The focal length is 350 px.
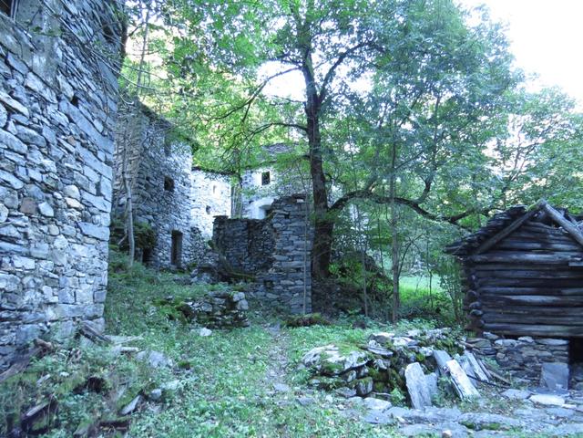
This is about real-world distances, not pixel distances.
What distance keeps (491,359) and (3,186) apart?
8.74 meters

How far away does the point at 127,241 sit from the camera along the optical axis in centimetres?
1062

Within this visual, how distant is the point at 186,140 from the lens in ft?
37.3

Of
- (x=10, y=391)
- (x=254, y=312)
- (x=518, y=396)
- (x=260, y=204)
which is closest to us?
(x=10, y=391)

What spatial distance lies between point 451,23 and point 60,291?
9.55 metres

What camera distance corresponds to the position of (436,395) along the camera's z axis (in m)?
5.20

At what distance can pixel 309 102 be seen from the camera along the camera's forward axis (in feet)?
37.6

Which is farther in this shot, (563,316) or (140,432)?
(563,316)

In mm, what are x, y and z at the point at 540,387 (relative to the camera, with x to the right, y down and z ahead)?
(4839, 3264, 6883)

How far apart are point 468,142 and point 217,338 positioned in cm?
772

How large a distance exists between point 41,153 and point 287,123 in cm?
923

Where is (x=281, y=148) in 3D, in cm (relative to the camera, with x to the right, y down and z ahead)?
(-48, -354, 1777)

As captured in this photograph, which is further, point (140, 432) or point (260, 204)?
point (260, 204)

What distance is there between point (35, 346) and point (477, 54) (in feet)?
32.9

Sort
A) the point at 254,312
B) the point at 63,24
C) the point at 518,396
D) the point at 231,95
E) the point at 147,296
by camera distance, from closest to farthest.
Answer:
the point at 63,24 → the point at 518,396 → the point at 147,296 → the point at 254,312 → the point at 231,95

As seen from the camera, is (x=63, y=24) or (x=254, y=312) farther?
(x=254, y=312)

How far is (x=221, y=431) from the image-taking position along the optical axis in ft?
10.1

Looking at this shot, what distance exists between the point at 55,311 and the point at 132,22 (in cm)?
343

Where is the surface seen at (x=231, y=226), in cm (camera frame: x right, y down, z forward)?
(-229, 30, 1361)

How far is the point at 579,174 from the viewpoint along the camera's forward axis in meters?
10.0

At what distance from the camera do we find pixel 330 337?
6742 millimetres

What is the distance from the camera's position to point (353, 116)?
943cm

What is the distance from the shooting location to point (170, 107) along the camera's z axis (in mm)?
10078
